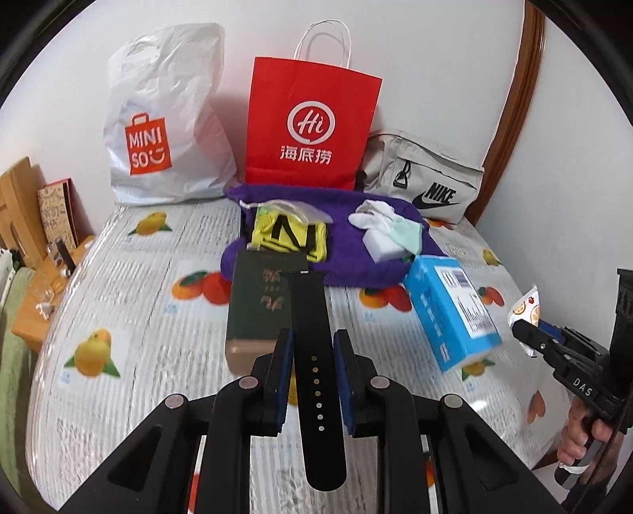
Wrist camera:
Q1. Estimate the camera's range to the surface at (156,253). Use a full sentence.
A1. Measured from the camera, the surface at (156,253) is 11.9 in away.

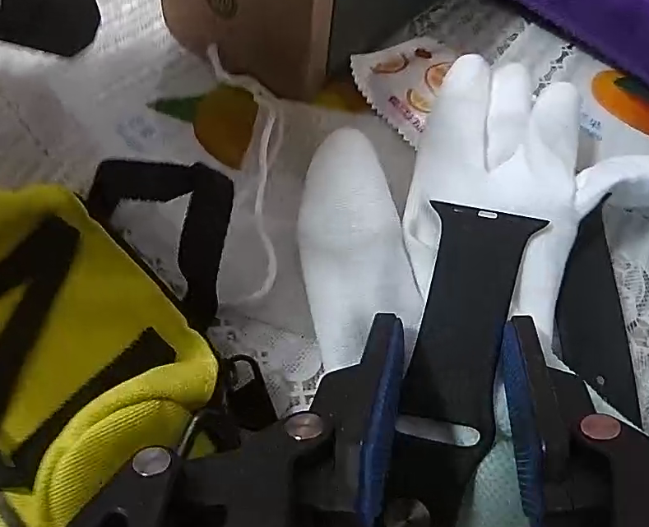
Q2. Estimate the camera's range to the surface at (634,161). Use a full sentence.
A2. Measured from the camera, the surface at (634,161) is 5.4 in away.

